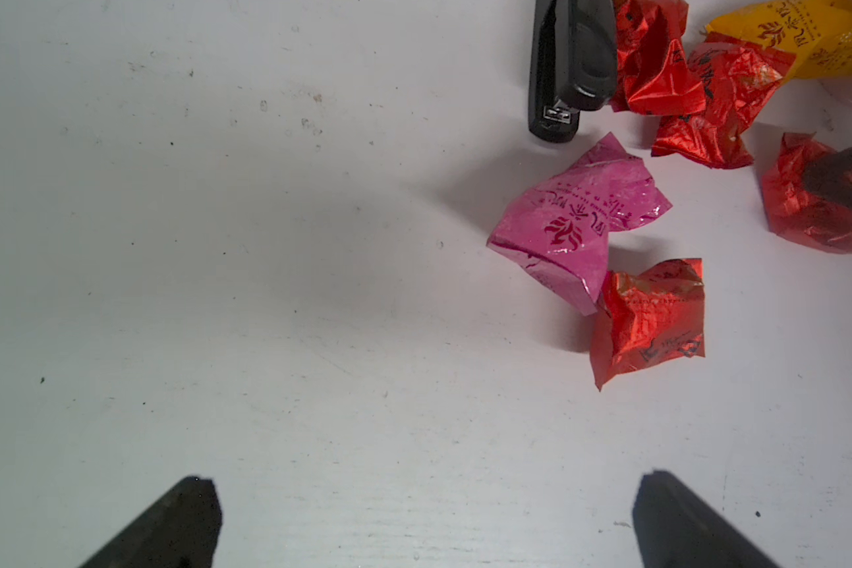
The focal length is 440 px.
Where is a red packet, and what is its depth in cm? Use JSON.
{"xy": [650, 319], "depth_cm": 20.9}
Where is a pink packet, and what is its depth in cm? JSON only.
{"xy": [602, 198], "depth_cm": 19.5}
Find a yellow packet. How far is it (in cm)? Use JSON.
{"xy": [822, 28], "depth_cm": 26.9}
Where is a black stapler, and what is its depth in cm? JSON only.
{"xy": [576, 30], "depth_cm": 23.1}
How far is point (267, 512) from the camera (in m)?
0.200
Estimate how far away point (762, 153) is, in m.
0.304
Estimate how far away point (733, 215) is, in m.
0.290
